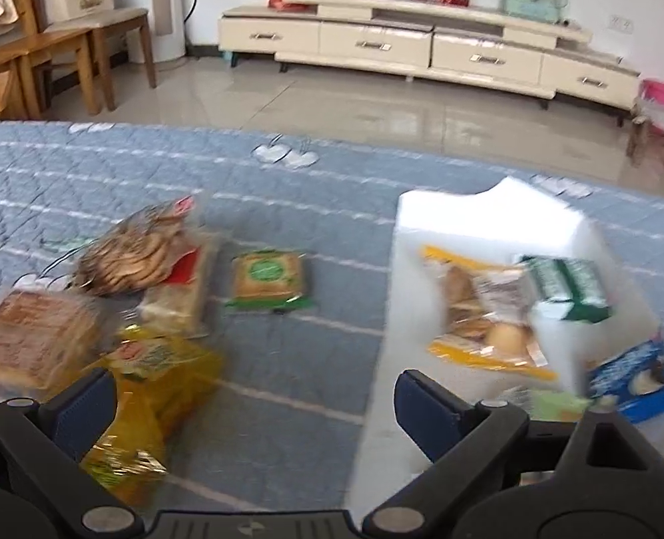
[request] Estimate the camera's range to the point at x=461, y=22. (in feet) Tell me briefly.
[reply] Roughly 7.1 feet.
[request] From where the camera sits, does the point at x=122, y=12 lie nearer than the point at x=280, y=279? (Y/N)
[reply] N
[request] Give the depth of the point at x=621, y=18 relative to the camera. (in feet) Tell me briefly.
[reply] 6.6 feet, roughly.
[request] Which is further into the scene, the point at x=322, y=129 or the point at x=280, y=16? Tell me briefly.
[reply] The point at x=280, y=16 is the more distant one.
